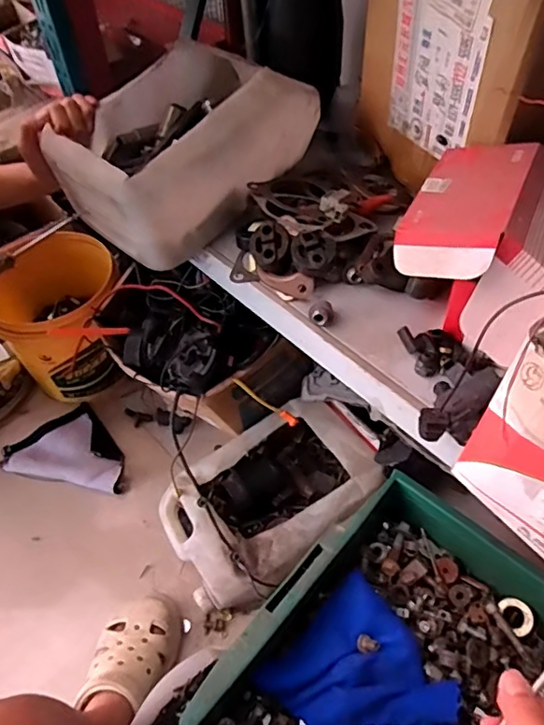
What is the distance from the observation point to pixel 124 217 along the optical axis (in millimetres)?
661

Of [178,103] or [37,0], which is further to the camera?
[178,103]

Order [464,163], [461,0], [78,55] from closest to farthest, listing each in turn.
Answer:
1. [461,0]
2. [464,163]
3. [78,55]

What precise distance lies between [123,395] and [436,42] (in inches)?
32.85

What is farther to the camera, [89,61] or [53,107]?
[89,61]

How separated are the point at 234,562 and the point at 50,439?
474mm

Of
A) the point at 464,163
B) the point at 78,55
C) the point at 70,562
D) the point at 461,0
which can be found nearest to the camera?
the point at 461,0

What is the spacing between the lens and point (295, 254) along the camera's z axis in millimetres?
655

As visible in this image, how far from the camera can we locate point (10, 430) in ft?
3.526

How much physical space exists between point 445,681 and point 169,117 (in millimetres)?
812

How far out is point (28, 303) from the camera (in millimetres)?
1191

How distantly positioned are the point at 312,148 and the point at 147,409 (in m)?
0.591

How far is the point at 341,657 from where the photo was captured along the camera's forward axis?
23.13 inches

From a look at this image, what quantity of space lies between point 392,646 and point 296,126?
2.130ft

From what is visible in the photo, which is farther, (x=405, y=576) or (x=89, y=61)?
(x=89, y=61)

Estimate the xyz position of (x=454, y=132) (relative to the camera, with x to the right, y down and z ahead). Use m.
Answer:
(0.217, -0.273, 0.642)

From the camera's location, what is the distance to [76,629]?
3.169ft

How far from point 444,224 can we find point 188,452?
64.9 centimetres

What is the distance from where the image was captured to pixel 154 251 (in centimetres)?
69.4

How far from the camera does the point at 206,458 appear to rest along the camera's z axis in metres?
0.959

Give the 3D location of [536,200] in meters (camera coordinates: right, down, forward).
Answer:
(0.255, -0.156, 0.522)

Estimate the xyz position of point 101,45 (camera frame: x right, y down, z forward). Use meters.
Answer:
(-0.254, -0.473, 0.807)

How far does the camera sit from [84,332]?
95.4 centimetres
